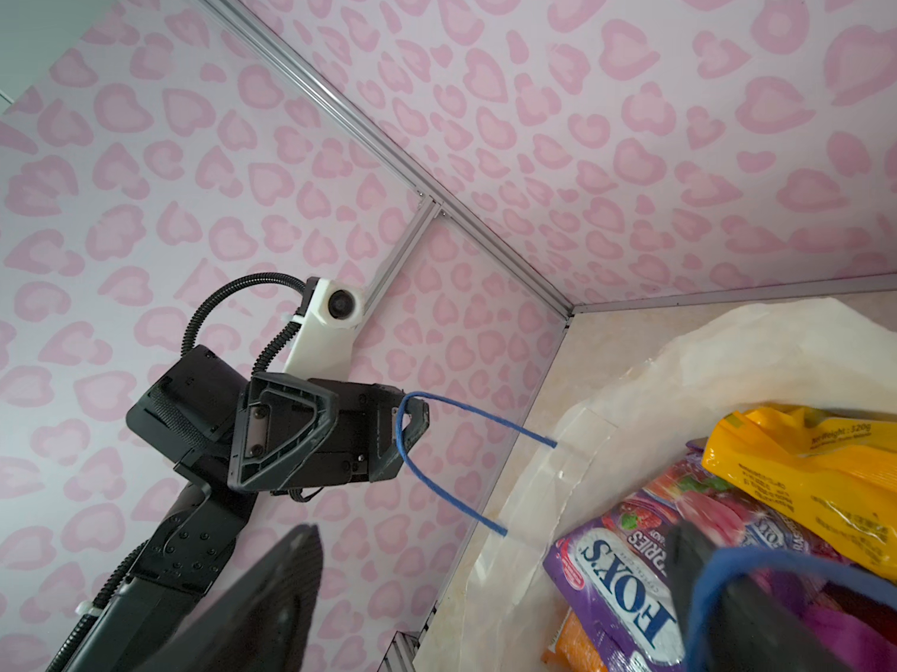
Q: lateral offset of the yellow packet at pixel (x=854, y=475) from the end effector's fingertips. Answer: Right by 186 mm
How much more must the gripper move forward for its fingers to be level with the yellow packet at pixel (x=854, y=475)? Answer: 82 mm
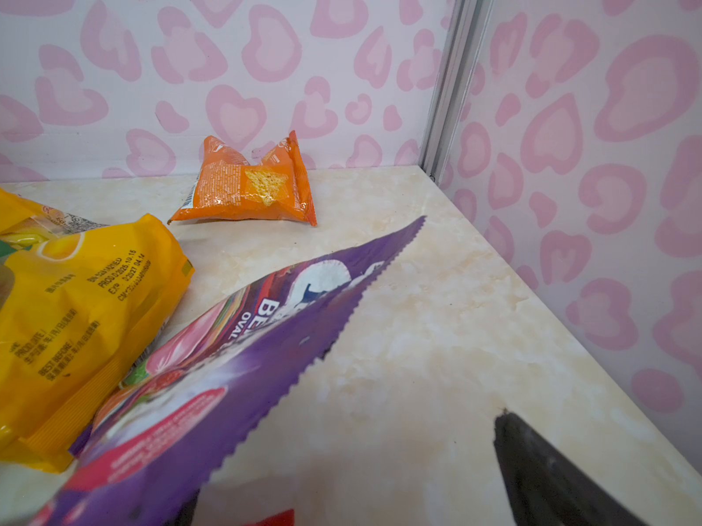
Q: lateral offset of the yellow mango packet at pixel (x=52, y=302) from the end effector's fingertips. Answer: Left by 143 mm
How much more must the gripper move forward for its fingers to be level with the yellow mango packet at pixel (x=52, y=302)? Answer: 60 mm
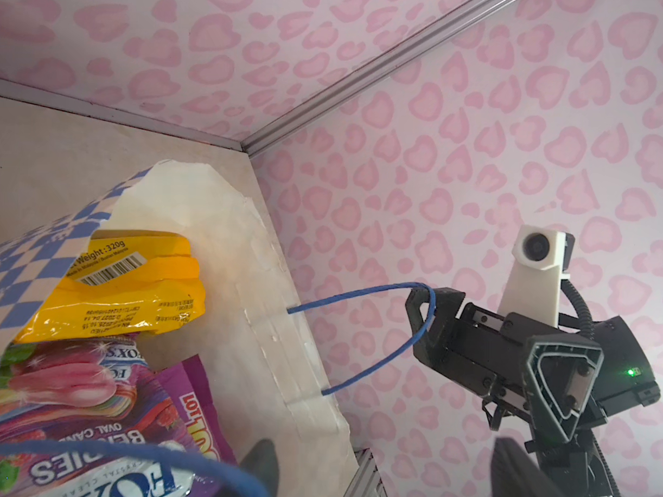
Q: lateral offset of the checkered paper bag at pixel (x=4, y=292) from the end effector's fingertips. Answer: Left by 172 mm
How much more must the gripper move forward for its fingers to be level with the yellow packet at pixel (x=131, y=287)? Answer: 178 mm
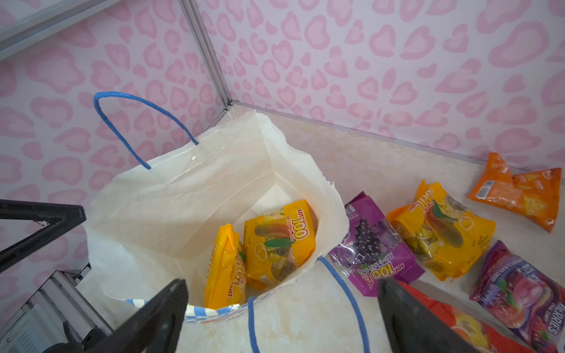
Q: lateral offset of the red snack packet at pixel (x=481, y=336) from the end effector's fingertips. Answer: Right by 312 mm
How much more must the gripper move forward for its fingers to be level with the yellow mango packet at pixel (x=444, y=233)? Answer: 227 mm
